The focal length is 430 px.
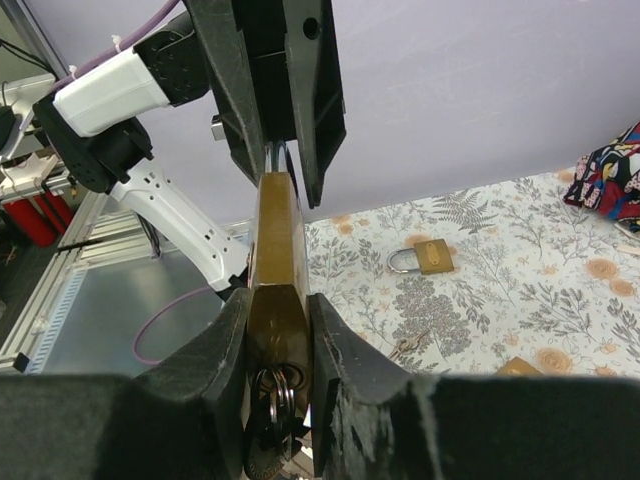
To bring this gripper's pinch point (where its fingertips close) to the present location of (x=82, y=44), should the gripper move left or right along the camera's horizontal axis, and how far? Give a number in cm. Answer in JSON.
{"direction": "left", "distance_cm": 36.5}

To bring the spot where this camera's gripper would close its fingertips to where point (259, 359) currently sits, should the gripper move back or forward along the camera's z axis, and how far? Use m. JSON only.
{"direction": "back", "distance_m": 0.052}

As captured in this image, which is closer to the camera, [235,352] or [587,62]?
[235,352]

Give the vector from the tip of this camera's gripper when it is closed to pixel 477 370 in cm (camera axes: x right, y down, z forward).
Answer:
(21.7, 15.0, 42.9)

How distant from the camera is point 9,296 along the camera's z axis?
7.599ft

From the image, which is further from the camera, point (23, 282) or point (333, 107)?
point (23, 282)

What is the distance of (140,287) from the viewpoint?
2.740ft

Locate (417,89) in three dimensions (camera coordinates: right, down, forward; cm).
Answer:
(16.7, -26.0, 76.5)

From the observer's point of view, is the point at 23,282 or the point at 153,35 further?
the point at 23,282

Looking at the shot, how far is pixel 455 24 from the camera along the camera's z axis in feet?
2.293

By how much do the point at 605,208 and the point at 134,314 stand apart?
0.821 m

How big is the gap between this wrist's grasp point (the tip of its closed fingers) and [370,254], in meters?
0.632

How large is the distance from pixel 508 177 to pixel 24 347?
1.007m

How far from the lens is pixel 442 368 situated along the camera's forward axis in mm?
589

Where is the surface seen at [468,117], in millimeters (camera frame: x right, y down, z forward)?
(266, -221, 806)

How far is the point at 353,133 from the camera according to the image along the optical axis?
2.664 ft

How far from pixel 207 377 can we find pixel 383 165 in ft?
2.690

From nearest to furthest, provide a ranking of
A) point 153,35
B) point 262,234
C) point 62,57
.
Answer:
point 262,234 → point 153,35 → point 62,57

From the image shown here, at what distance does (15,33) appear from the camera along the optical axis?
0.627 meters

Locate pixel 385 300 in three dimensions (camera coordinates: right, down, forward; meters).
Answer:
(0.102, 0.096, 0.693)

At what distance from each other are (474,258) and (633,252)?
0.707ft

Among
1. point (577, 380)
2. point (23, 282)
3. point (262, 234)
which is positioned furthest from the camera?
point (23, 282)

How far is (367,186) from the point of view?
89.4 centimetres

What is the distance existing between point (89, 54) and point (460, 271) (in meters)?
0.690

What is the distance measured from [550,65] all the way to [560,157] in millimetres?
197

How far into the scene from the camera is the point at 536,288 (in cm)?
65.3

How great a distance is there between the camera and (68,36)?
2.132 ft
